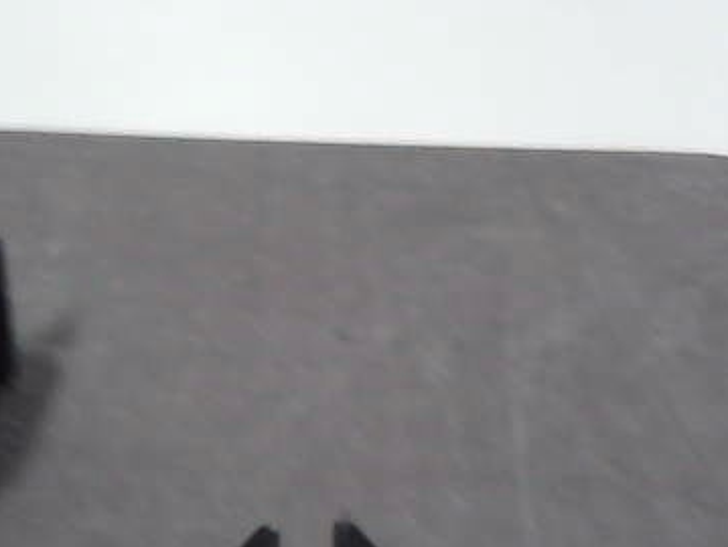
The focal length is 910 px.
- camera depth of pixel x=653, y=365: 50.4 cm
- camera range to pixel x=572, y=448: 43.1 cm
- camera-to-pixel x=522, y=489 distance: 40.1 cm
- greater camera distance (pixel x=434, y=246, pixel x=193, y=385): pixel x=434, y=246
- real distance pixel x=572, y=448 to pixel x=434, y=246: 20.6 cm
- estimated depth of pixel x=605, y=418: 45.5 cm
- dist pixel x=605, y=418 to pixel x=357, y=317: 14.3 cm
